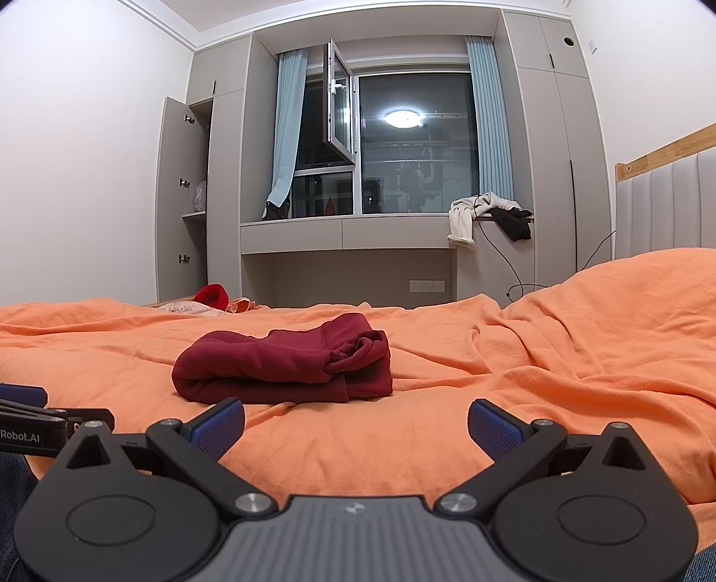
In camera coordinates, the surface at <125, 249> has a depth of 1.82 m.
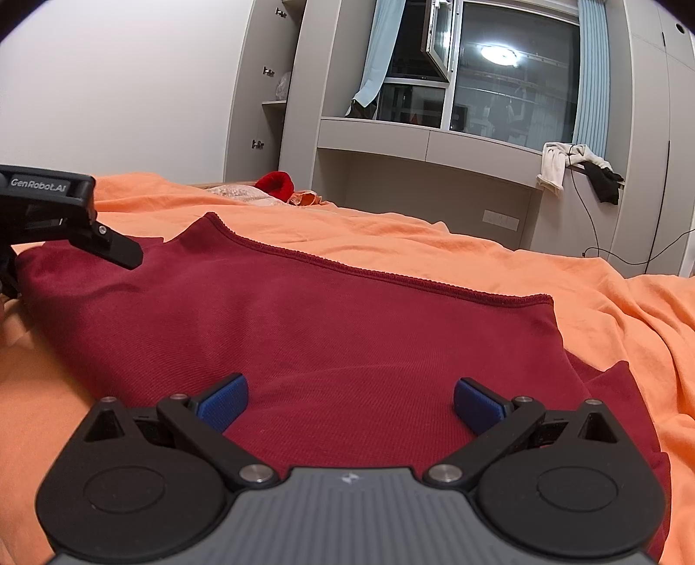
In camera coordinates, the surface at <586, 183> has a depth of 1.26 m.
